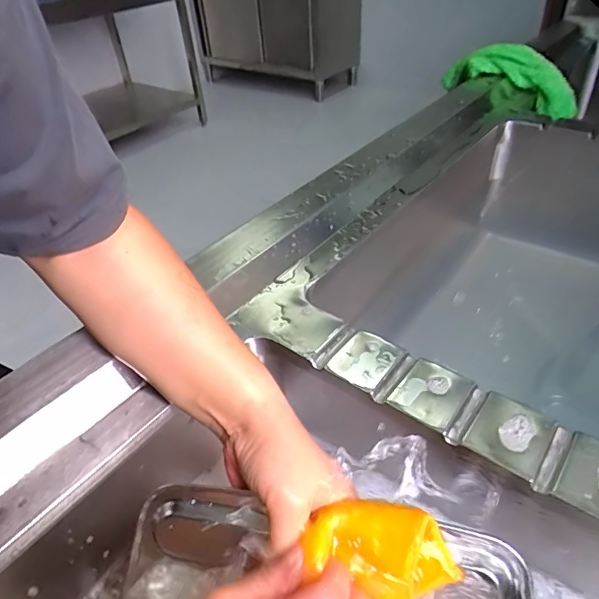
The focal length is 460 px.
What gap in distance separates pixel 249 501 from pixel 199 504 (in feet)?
0.116

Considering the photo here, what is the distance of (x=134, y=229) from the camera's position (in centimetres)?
32.6

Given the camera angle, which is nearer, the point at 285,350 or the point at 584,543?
the point at 584,543

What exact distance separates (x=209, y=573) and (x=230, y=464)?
63 mm

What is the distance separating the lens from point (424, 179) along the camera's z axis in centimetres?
56.4

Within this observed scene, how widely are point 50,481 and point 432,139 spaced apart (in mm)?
583

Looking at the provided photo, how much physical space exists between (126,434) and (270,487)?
4.24 inches

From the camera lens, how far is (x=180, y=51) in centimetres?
246.4

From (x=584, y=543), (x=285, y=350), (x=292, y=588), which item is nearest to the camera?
(x=292, y=588)

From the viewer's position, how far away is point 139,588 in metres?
0.298

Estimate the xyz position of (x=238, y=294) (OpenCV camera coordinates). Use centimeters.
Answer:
(-5.4, -0.4, 40.8)

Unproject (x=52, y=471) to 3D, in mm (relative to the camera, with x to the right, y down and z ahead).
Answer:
(-156, 108, 291)

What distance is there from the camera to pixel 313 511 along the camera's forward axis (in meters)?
0.275

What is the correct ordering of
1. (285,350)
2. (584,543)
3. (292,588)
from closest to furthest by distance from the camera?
(292,588), (584,543), (285,350)

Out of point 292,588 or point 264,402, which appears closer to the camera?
point 292,588

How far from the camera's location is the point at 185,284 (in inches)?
12.79

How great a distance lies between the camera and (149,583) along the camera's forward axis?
296mm

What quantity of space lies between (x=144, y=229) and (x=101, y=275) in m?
0.046

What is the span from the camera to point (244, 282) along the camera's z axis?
1.355ft

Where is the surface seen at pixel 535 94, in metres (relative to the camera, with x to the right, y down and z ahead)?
(0.405, -0.351, 0.788)

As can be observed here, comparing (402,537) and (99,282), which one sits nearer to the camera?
(402,537)

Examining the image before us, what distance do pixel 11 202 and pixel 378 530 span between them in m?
0.274

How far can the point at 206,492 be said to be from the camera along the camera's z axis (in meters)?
0.299
